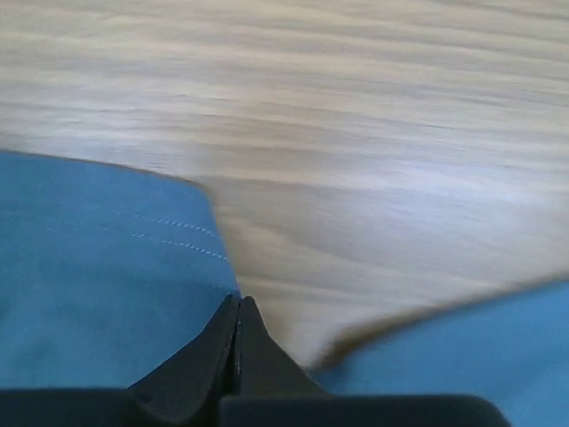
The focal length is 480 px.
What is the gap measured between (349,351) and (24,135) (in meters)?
0.14

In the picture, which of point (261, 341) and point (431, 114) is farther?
point (431, 114)

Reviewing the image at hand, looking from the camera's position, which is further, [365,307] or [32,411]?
[365,307]

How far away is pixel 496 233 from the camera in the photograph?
18.7 centimetres

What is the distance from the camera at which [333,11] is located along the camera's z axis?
173 millimetres

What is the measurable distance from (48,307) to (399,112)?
14.5cm

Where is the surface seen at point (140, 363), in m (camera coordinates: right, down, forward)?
(-0.053, 0.055, 0.172)

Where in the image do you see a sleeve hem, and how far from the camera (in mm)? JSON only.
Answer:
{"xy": [151, 226], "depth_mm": 169}

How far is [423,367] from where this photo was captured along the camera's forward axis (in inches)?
7.28

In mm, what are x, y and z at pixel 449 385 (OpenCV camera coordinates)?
(64, 67, 186)

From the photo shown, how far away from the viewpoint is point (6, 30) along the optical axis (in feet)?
0.53

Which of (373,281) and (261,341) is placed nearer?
(261,341)

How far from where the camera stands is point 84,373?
6.72 inches

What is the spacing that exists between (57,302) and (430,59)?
0.525 feet

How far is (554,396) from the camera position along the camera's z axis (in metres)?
0.19

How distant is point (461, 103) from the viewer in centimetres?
18.1

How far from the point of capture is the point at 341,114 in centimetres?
17.7

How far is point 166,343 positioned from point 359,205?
0.09 metres
